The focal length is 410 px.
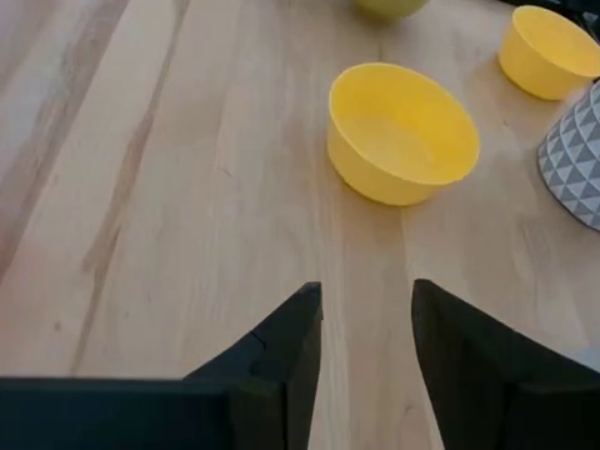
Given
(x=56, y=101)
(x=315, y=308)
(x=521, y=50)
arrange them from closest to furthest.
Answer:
1. (x=315, y=308)
2. (x=56, y=101)
3. (x=521, y=50)

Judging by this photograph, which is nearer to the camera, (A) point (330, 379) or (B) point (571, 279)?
(A) point (330, 379)

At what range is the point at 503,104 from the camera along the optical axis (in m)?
0.41

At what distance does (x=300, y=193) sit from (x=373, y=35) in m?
0.23

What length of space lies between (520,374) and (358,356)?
18.9 centimetres

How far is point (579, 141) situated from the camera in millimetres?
325

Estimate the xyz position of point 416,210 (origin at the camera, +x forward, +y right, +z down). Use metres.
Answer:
(0.308, 0.091, -0.011)

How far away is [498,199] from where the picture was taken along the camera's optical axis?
33.7 cm

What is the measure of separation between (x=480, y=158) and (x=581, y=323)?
15.9 centimetres

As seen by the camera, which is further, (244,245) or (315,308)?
(244,245)

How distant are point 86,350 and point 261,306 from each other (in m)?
0.09

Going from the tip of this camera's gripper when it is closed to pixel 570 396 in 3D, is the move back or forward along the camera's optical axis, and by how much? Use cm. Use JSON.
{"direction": "back", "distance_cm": 6.3}

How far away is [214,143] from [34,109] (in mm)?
116

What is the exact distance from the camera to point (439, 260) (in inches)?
11.36

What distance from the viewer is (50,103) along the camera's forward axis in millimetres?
280

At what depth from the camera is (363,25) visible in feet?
1.39

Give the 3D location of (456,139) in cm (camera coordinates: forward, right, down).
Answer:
(31.2, 12.4, -6.7)

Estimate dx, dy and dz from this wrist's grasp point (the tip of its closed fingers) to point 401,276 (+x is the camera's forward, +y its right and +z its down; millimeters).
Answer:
(166, 53, 17)

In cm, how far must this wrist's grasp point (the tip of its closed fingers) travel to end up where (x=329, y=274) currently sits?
15.4

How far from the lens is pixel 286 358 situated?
6.4 cm

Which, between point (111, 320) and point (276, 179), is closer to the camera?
point (111, 320)

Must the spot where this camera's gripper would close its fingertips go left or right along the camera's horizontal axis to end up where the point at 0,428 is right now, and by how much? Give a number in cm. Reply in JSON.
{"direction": "left", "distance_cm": 4.4}

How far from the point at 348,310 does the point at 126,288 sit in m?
0.13

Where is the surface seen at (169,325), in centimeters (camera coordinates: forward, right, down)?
(22.3, -7.0, 5.5)

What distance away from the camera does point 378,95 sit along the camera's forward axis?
1.073ft

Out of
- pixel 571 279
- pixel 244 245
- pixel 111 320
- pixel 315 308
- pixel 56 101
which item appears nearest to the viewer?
pixel 315 308

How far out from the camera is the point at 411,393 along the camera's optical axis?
234 mm
